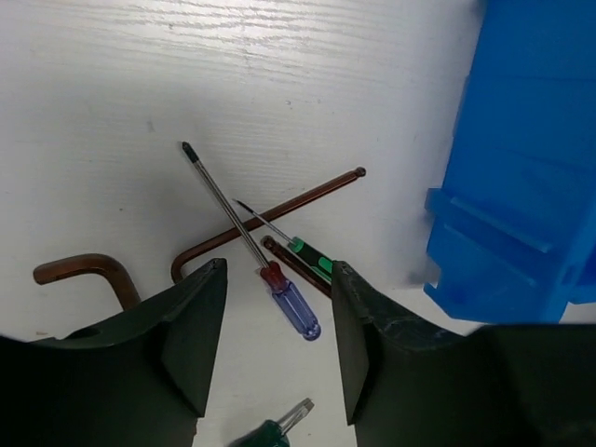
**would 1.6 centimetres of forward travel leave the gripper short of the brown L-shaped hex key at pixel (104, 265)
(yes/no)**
yes

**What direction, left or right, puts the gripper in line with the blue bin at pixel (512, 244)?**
Looks like right.

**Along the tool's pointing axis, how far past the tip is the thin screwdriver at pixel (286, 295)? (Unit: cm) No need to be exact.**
5 centimetres along the approach axis.

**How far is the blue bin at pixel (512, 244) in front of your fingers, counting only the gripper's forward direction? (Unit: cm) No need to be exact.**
That'd be 4 centimetres.

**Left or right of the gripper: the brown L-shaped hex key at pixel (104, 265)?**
Left.

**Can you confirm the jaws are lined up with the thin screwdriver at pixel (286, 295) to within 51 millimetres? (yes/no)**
no

